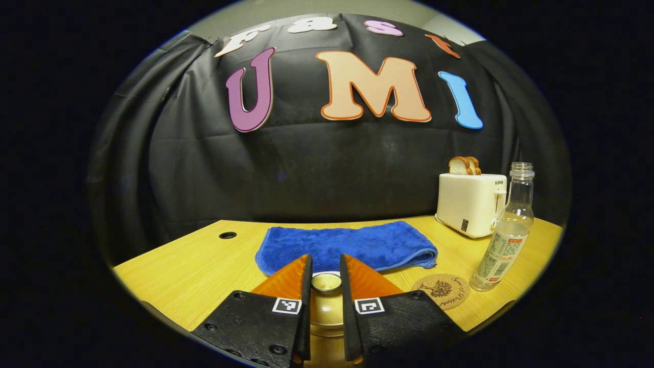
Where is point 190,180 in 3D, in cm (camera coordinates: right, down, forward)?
(-51.1, -3.1, 46.1)

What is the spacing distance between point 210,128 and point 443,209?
0.827 metres

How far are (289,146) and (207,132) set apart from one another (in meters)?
0.340

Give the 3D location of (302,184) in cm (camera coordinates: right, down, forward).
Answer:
(-6.6, -1.2, 46.5)

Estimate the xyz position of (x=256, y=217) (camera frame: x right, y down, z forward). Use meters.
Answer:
(-0.231, 0.114, 0.502)

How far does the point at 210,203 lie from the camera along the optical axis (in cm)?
48.9

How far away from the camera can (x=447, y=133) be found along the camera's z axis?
1.309ft

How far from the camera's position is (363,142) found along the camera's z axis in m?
0.427

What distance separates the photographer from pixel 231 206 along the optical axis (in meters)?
0.496

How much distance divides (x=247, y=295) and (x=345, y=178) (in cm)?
41.3

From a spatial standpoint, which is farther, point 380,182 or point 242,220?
point 242,220

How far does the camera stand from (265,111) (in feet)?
1.224

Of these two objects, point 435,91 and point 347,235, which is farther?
point 435,91

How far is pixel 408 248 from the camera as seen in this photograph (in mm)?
235

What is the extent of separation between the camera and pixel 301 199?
47.7 centimetres

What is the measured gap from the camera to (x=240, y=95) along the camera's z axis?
1.327ft

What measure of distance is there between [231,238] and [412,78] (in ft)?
2.553

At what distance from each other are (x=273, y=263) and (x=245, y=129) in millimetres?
435

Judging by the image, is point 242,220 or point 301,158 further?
point 242,220

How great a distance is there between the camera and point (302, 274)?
0.110 m

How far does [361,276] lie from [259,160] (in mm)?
453
